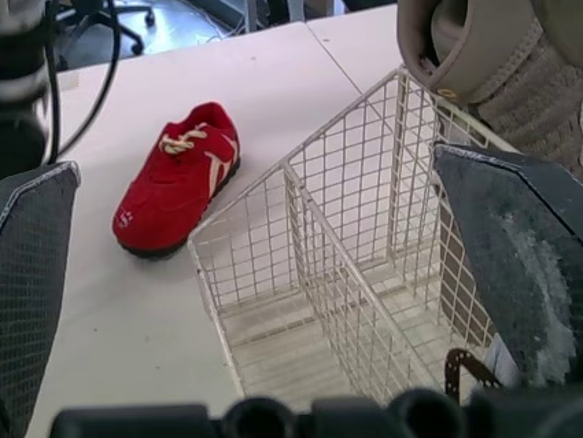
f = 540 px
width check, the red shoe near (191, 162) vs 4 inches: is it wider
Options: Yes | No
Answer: No
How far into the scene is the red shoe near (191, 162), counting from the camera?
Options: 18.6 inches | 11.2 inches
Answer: 18.6 inches
